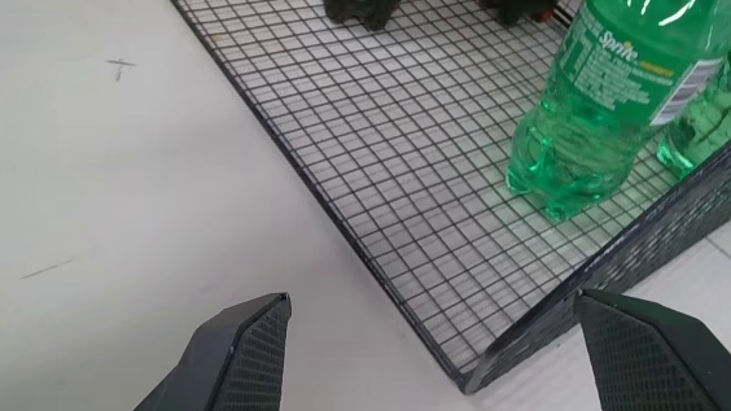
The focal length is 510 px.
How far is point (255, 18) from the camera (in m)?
0.33
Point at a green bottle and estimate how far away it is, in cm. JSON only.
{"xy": [624, 88], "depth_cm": 20.6}
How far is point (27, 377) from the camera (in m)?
0.18
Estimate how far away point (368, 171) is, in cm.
27.6
